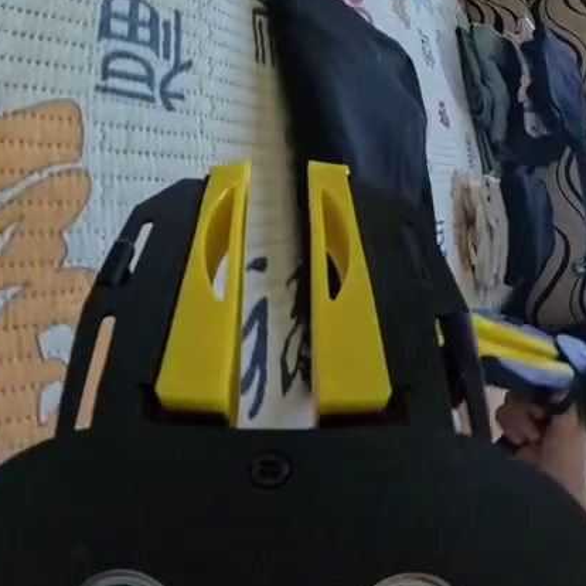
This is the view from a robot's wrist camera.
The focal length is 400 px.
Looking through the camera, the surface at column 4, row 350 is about 6 in away.
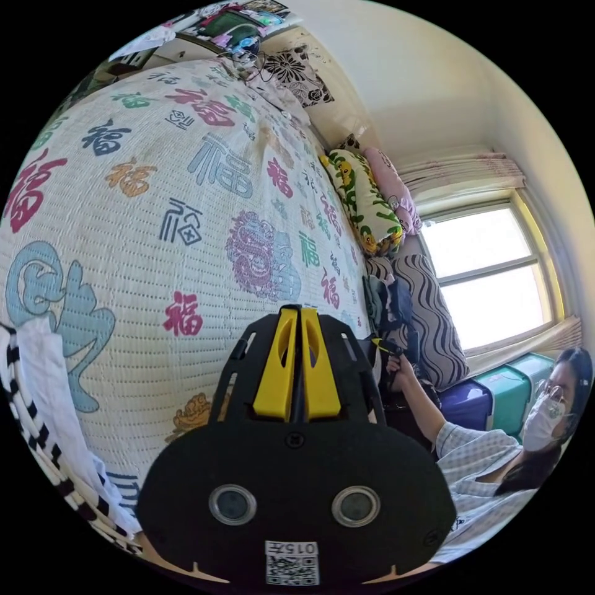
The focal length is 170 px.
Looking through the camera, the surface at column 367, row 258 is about 52 in away.
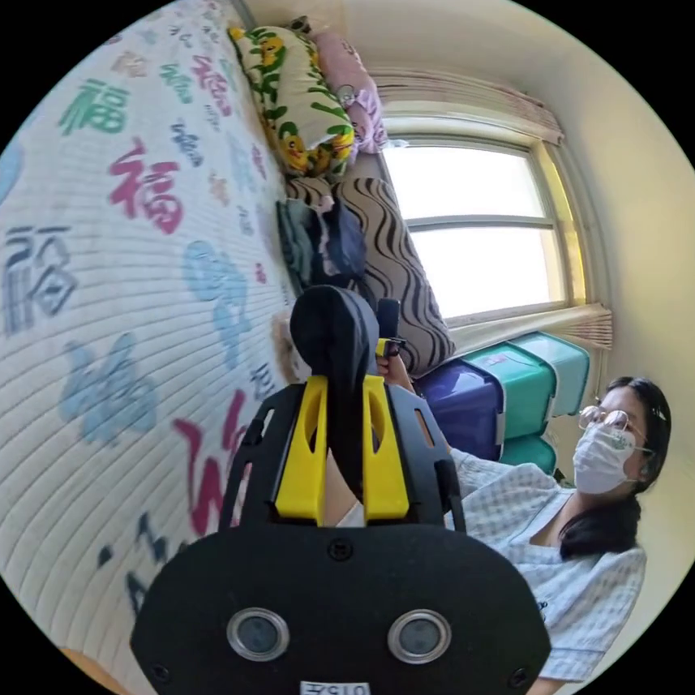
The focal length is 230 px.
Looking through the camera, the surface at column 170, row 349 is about 7 in away.
